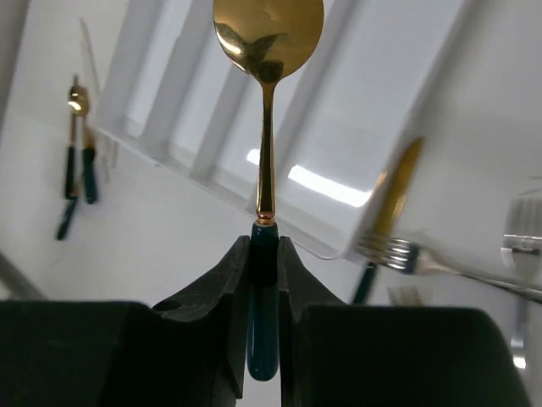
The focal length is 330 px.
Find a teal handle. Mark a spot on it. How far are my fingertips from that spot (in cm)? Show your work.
Where the fingertips would meet: pixel (265, 243), depth ~ 14.9 cm
Teal handle: pixel (262, 341), depth ~ 12.5 cm
Ahead = object depth - fingertip depth = 12.5 - 14.9 = -2.4 cm
Right of the fingertips ~ 0.0 cm
Down from the fingertips ~ 3.4 cm
Distance = sqrt(ahead**2 + right**2 + down**2) = sqrt((-2.4)**2 + 0.0**2 + 3.4**2) = 4.2 cm
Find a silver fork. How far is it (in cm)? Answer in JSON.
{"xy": [401, 254], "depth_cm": 28.3}
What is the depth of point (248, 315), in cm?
12.4
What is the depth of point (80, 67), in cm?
51.4
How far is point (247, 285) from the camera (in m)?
0.119
